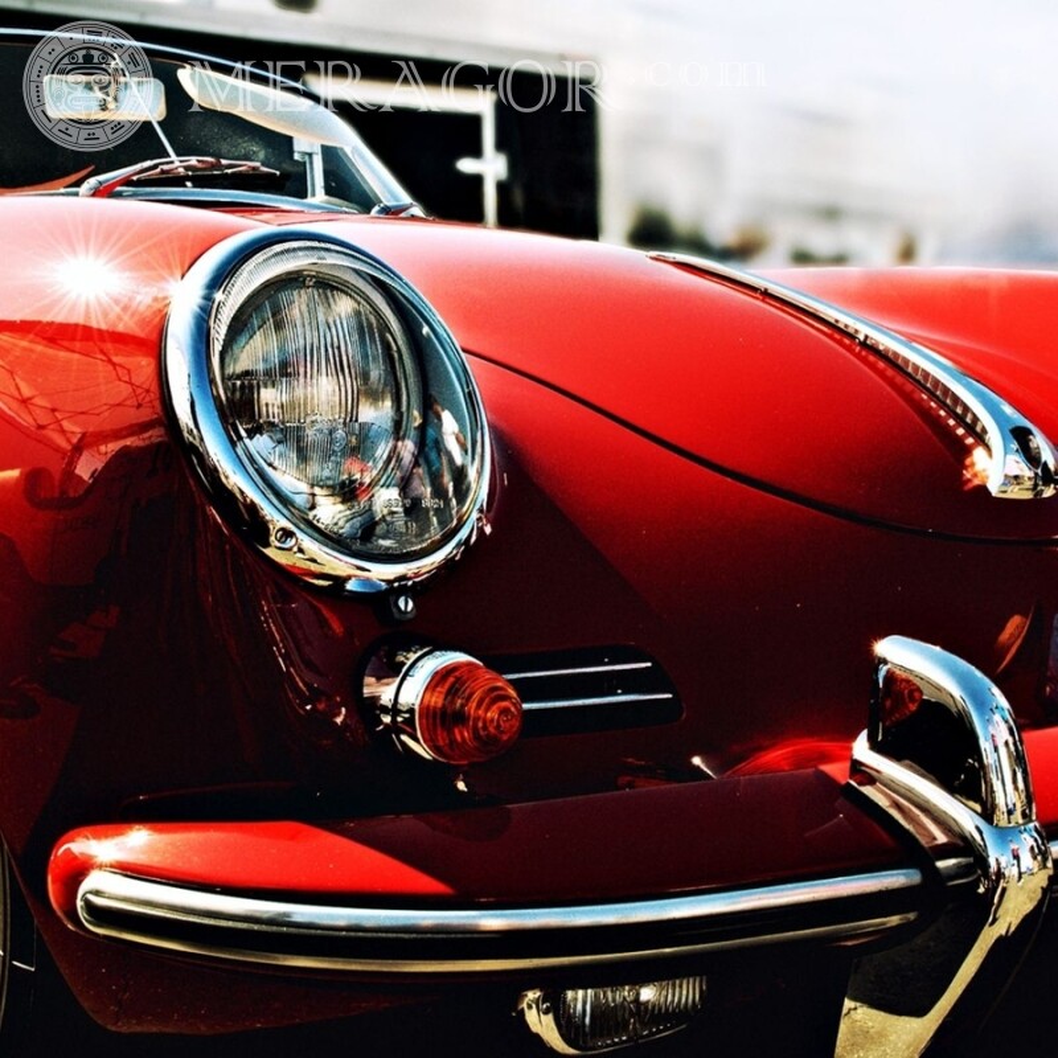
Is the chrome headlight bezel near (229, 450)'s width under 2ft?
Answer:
yes
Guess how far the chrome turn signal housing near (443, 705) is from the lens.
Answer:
4.1ft
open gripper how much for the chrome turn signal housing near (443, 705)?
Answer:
0.2ft
